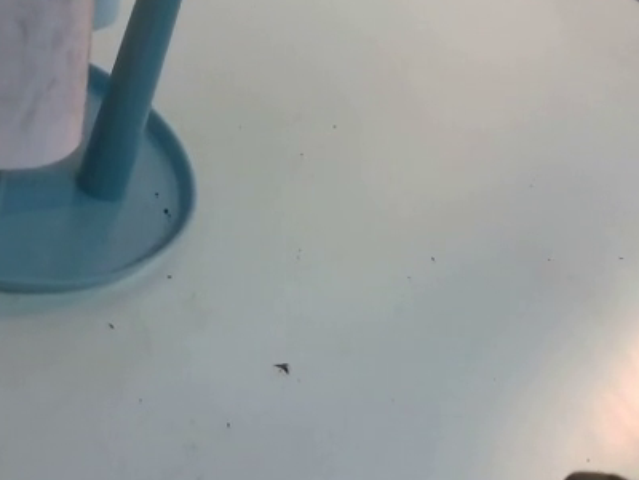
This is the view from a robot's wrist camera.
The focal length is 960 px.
foreground pick, the bare peg at (138, 72) vs the table at (388, 223) ... bare peg
foreground pick, point (406, 322) vs point (612, 261) ... point (406, 322)
foreground pick, point (88, 285) vs point (566, 184) ... point (88, 285)
point (85, 405) distance from lens (inches) ... 14.1
camera depth of point (182, 341) (inches) ... 16.0
the table at (388, 223) to point (406, 322) dist (inches) ... 3.2
distance from camera to point (187, 455) (inches) ... 14.2
est. distance the bare peg at (138, 72) to point (85, 405) (inches) ... 5.9
